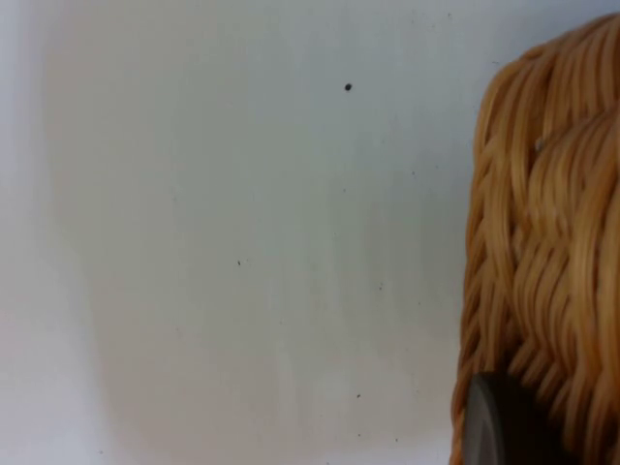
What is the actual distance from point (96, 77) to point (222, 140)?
0.141 ft

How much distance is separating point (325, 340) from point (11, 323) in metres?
0.102

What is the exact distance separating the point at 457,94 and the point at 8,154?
15.9 centimetres

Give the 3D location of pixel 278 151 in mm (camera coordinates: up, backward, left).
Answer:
(32, -207, 12)

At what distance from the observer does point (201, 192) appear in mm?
199

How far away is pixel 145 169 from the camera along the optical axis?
0.633ft

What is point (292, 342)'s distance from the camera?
21.2 cm

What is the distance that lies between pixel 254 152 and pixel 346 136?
0.035 metres

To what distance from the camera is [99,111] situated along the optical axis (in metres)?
0.187

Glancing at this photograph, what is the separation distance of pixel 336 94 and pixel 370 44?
0.075 feet

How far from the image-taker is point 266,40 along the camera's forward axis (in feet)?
0.668

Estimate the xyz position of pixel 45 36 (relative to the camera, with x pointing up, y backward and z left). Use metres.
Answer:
(0.062, -0.181, 0.081)

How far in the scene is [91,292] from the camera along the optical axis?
18.9 centimetres

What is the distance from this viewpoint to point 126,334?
19.4 cm

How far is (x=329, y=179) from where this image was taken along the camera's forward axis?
21.4 cm

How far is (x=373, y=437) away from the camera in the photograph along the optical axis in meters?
0.226

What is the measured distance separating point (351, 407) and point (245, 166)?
0.097m

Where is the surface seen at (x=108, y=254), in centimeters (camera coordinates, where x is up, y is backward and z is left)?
(-0.4, -19.1, 6.5)
